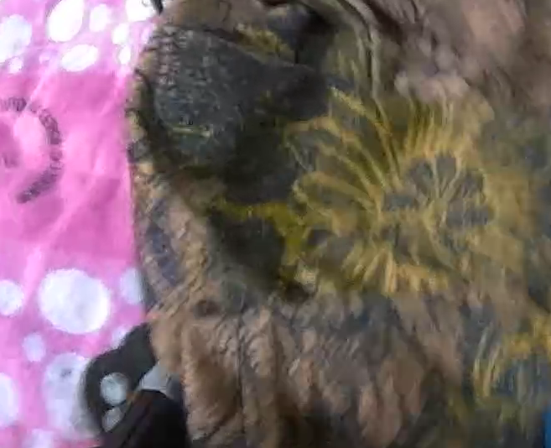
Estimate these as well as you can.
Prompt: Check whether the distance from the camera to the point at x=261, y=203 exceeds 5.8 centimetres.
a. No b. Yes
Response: b. Yes

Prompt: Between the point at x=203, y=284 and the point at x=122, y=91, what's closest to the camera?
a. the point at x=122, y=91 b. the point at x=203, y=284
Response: b. the point at x=203, y=284

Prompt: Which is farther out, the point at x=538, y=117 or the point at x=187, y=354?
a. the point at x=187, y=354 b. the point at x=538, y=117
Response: b. the point at x=538, y=117

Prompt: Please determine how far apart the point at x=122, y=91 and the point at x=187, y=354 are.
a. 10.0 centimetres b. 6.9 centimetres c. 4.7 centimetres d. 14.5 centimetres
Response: a. 10.0 centimetres

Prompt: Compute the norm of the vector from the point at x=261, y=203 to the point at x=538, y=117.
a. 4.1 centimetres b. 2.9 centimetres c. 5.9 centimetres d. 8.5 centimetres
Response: d. 8.5 centimetres

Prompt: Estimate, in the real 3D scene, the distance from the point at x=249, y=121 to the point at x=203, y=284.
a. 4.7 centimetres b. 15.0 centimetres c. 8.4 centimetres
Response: a. 4.7 centimetres

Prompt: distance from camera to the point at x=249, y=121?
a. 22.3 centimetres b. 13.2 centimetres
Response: b. 13.2 centimetres

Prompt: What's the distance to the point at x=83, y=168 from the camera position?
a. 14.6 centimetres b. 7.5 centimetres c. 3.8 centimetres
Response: a. 14.6 centimetres

